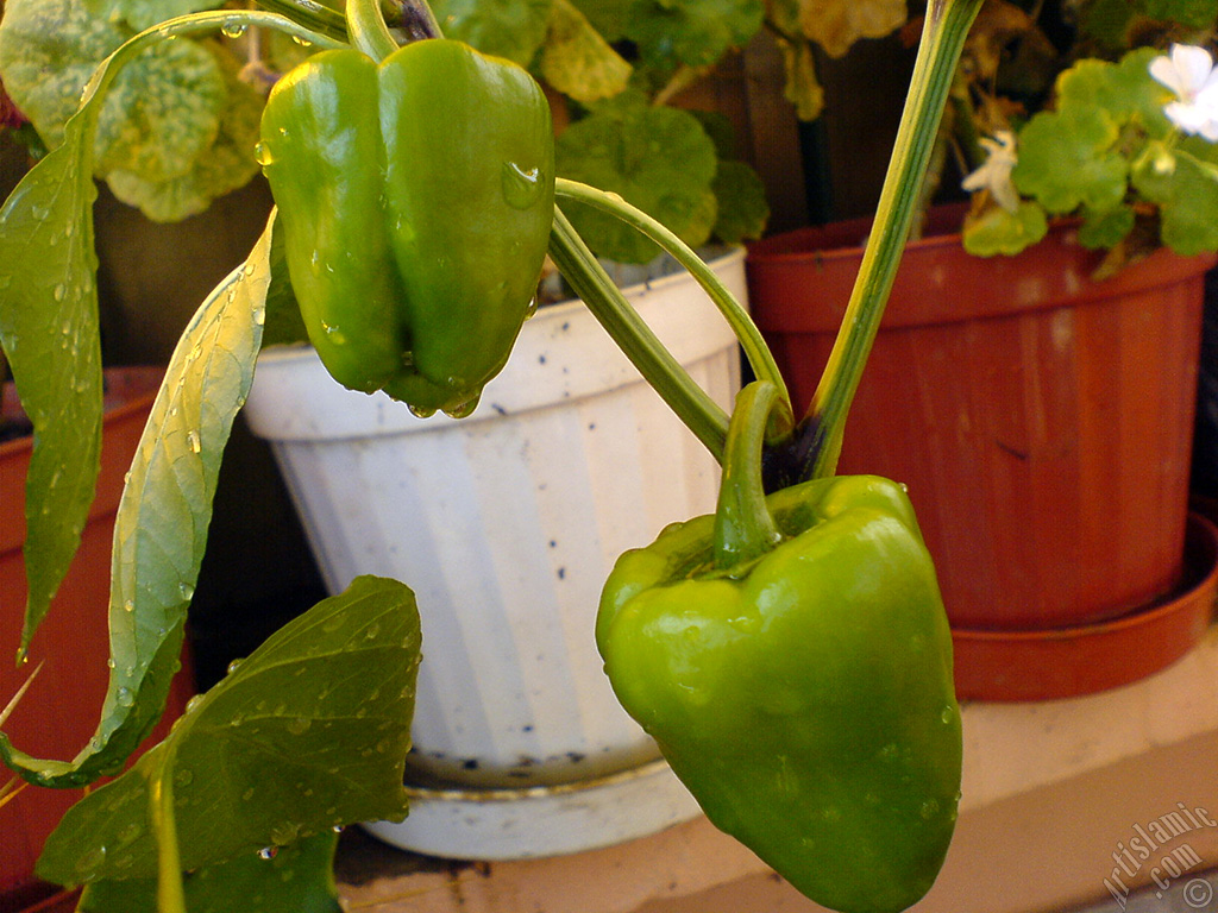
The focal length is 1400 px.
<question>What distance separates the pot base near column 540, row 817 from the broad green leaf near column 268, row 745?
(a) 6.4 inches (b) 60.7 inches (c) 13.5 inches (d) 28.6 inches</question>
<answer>(c)</answer>
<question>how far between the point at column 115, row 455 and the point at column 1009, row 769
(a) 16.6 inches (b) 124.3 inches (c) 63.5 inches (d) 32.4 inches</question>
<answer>(a)</answer>
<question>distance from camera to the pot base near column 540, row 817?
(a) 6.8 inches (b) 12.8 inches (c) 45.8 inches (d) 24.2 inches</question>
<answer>(d)</answer>
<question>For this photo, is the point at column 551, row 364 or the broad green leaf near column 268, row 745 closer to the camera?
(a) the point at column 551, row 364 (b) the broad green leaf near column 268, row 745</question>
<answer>(b)</answer>
